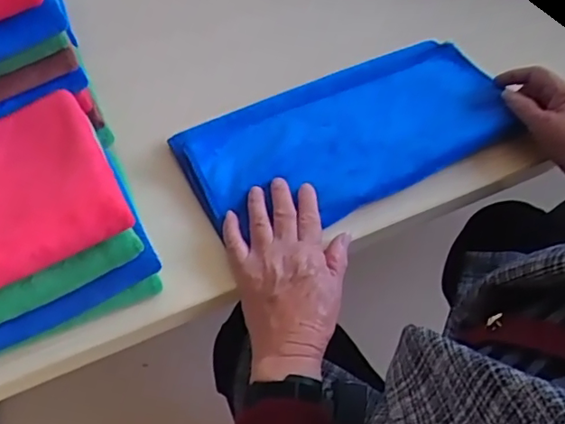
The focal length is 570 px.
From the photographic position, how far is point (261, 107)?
617 millimetres

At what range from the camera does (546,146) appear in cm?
55.7

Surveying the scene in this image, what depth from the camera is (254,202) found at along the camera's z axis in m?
0.517

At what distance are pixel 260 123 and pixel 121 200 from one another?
21.6 cm

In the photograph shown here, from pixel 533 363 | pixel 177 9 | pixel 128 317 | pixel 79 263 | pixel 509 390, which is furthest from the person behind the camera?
pixel 177 9

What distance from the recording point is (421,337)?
1.050ft

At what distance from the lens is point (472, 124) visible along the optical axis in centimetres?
59.6

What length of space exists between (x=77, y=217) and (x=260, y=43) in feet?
1.814

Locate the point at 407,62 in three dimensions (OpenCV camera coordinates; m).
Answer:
(0.146, -0.174, 0.670)

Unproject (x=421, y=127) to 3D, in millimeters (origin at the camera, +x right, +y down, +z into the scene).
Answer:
(144, -87, 593)

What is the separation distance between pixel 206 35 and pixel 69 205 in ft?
1.641

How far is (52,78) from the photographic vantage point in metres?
0.501

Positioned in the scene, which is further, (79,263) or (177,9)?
(177,9)

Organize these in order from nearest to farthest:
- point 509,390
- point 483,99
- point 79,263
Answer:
point 509,390
point 79,263
point 483,99

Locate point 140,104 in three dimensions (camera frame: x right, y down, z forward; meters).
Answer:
(-0.256, -0.194, 1.035)

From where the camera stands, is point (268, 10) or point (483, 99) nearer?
point (483, 99)

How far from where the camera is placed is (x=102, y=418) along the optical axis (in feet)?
4.118

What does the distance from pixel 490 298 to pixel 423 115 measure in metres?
0.277

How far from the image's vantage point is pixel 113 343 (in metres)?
0.472

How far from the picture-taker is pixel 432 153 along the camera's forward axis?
0.566 m

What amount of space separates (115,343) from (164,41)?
1.745 feet

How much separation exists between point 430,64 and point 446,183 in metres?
0.169

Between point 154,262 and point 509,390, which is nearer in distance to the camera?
point 509,390
